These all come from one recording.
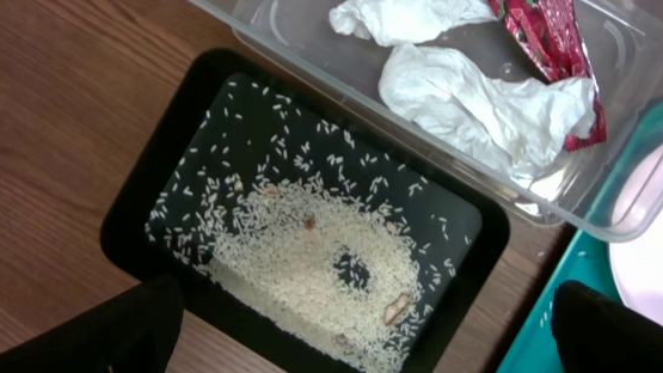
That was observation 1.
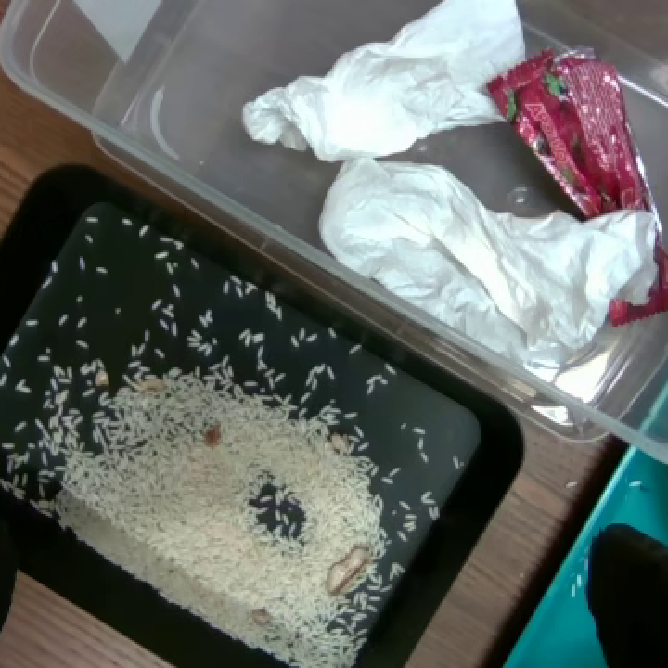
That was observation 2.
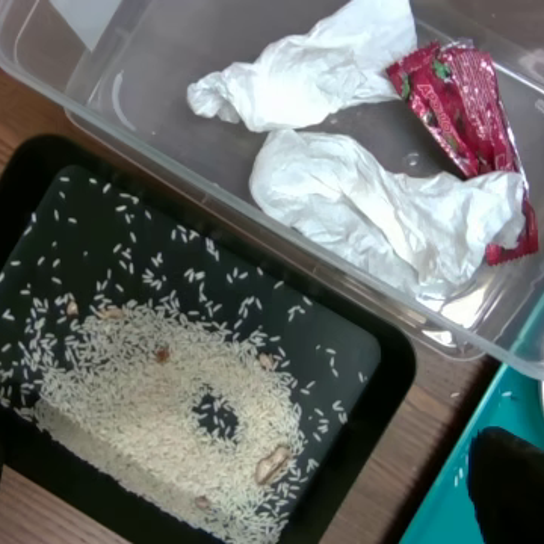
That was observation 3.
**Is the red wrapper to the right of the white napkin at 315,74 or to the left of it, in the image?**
right

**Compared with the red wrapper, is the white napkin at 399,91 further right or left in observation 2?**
left

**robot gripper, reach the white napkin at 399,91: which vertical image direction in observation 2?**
up

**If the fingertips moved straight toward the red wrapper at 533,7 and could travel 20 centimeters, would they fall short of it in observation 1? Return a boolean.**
True

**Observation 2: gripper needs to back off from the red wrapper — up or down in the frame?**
down

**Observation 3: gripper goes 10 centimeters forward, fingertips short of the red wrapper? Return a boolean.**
True

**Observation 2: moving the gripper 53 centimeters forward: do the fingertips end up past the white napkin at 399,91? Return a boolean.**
True

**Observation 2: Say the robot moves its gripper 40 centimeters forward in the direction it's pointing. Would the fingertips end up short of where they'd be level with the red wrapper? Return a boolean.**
False

